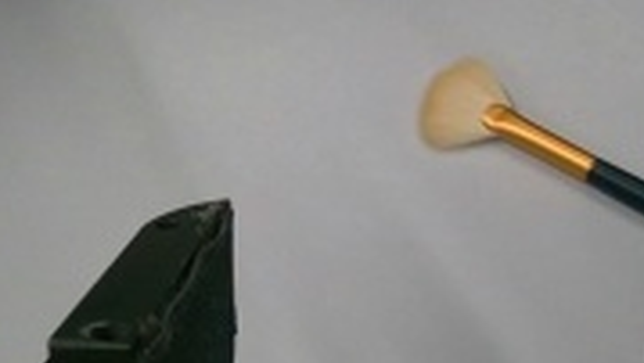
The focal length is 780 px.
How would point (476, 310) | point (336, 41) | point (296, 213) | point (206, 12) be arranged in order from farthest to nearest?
point (206, 12) → point (336, 41) → point (296, 213) → point (476, 310)

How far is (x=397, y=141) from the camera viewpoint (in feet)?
0.767

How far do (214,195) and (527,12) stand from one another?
0.382ft

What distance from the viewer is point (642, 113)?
0.728ft

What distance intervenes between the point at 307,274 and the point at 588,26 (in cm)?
11.9

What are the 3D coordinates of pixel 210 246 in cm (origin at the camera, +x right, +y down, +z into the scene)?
(-1.2, 0.7, 8.9)

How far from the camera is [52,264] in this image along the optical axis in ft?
0.767

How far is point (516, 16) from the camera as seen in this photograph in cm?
25.3

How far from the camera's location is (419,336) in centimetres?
19.8

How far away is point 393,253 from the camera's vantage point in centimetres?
21.3

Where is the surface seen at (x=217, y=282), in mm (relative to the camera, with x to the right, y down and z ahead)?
(-12, 12, 90)

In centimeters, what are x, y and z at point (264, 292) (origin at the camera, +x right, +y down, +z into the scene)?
(-1.5, 3.0, 21.4)

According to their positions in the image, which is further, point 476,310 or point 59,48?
point 59,48

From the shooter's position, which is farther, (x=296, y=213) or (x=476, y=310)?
(x=296, y=213)

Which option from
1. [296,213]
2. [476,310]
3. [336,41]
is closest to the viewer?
[476,310]

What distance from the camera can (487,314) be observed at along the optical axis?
0.648 ft

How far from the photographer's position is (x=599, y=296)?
194 mm

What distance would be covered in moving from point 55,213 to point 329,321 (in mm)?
96

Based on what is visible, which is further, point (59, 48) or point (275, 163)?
point (59, 48)

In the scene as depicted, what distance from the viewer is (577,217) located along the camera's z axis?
207 mm

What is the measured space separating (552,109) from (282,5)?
103 mm

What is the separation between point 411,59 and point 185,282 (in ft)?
0.598
